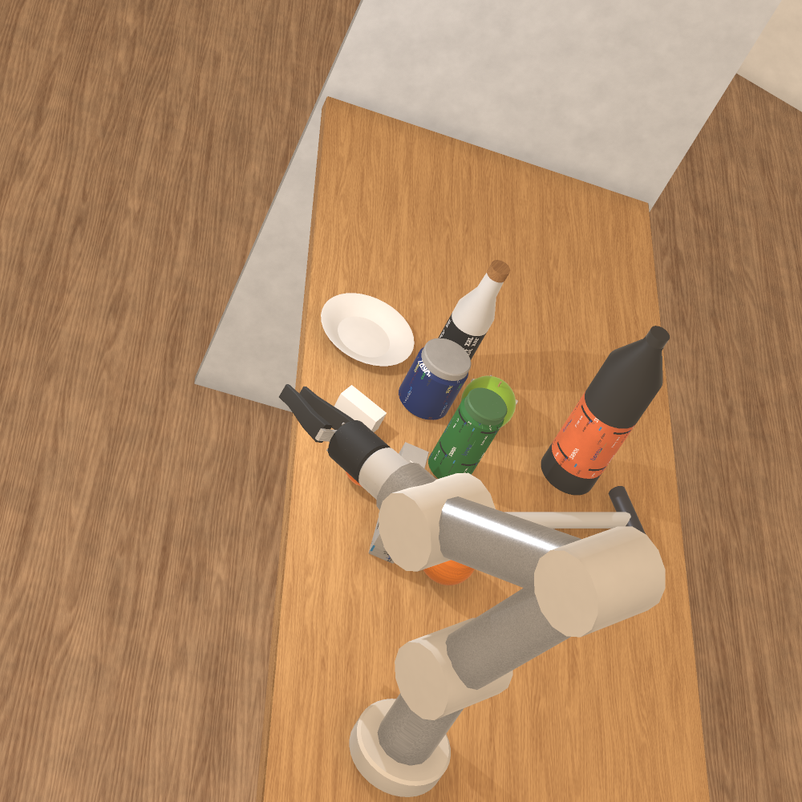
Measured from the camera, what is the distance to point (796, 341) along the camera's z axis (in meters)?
4.688

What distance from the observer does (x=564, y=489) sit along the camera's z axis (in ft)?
9.369

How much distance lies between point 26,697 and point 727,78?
1.582 m

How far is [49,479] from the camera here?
11.525ft

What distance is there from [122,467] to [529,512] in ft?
3.591

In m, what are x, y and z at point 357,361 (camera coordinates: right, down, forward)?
(-0.066, -0.060, 2.884)

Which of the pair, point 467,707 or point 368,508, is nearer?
point 467,707

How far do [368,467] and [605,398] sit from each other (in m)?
0.546

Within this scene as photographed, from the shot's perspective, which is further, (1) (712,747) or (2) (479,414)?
(1) (712,747)

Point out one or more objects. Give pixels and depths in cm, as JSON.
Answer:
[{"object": "jar", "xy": [468, 433], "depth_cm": 270.0}]

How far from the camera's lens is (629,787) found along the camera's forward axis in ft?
8.274

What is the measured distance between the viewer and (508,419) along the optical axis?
2855 millimetres

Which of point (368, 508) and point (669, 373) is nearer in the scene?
point (368, 508)

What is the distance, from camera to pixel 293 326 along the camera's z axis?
370.1cm

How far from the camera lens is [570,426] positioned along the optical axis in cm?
280.6

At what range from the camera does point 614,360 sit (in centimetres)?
271.9

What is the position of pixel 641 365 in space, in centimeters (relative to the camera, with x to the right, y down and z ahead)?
(34.0, -5.0, 269.6)

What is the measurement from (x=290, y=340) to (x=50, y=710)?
916mm
